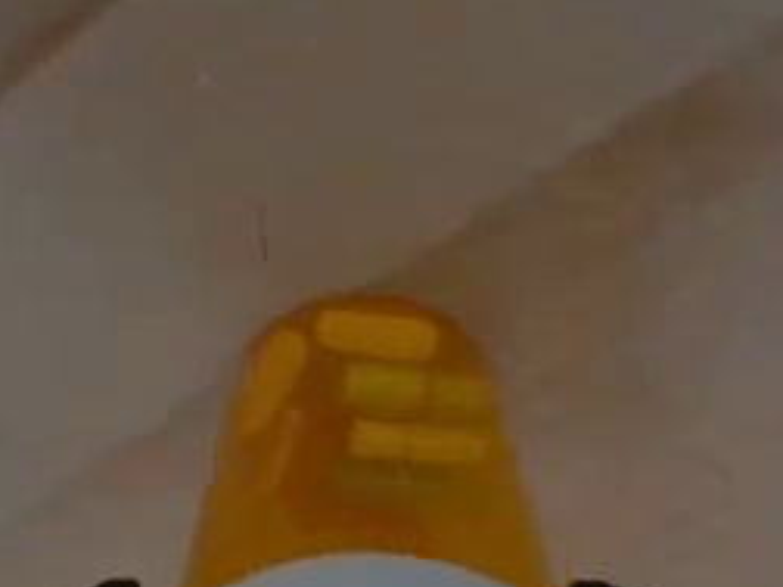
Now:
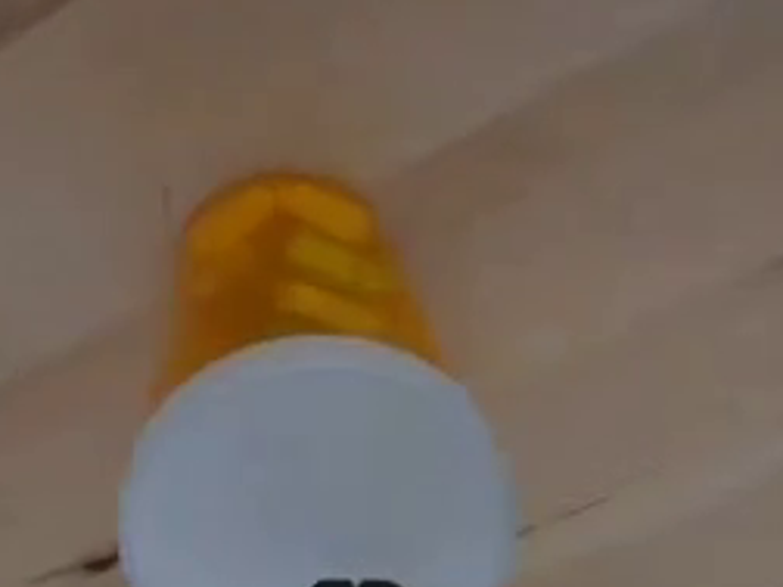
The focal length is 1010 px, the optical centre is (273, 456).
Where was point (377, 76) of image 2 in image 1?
[514, 41]
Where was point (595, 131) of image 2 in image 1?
out of view
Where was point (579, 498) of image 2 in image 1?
out of view
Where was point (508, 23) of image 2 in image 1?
out of view
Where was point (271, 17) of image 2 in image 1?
out of view
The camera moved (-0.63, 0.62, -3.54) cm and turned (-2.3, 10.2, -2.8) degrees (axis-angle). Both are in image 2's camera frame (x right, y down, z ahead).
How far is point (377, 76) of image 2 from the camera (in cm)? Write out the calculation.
Match in image 1: (514, 41)
Lens distortion: small
Corrected for the turn = (514, 41) rotated by (2.3, -10.2, 2.8) degrees = (353, 13)
Parallax in y = 13 − 76 = -63 px
Pixels from centre = 13 − 456 = -443 px
Depth = (focal length × move down − pixels from centre × move ahead) / parallax = (1010 × 0.62 − (-443) × (-3.54)) / (-63) = (626.2 − 1568.22) / (-63) = -942.02 / (-63) = 15.0 cm
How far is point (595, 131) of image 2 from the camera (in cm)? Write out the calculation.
Match in image 1: out of view, so can't triangulate
Estimated depth ≈ 15.8 cm
